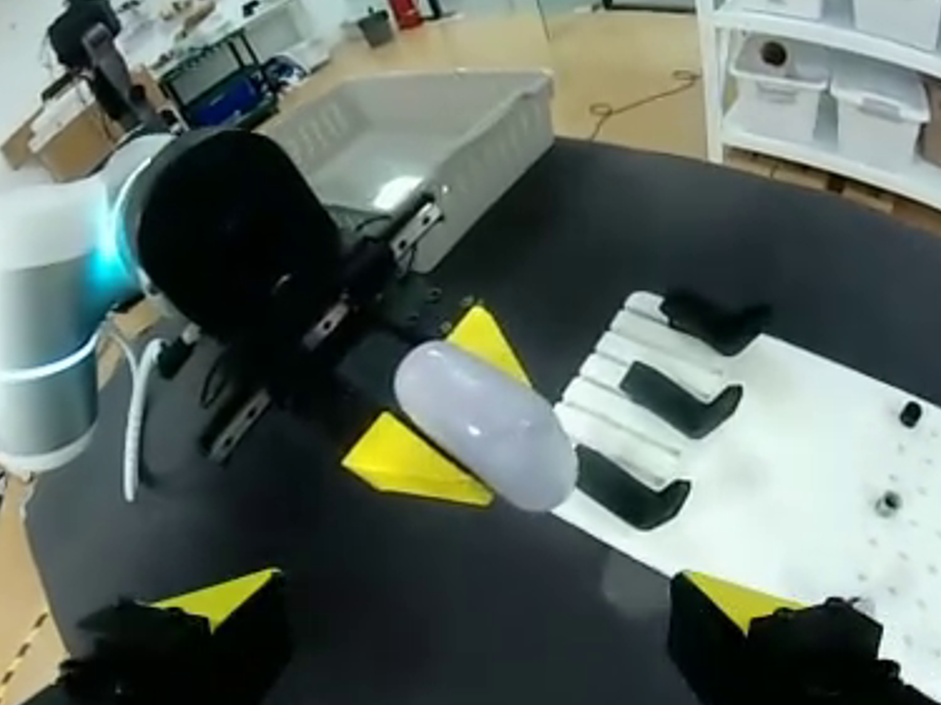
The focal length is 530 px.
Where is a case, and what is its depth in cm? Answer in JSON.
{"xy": [485, 425], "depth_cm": 12.2}
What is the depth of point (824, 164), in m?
1.29
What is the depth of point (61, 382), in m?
0.24
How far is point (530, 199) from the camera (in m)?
0.45
